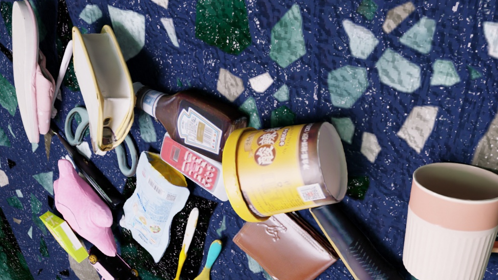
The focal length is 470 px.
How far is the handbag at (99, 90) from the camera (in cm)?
72.1
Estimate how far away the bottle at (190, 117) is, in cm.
67.4
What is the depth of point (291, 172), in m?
0.502
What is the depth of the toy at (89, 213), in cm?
88.7
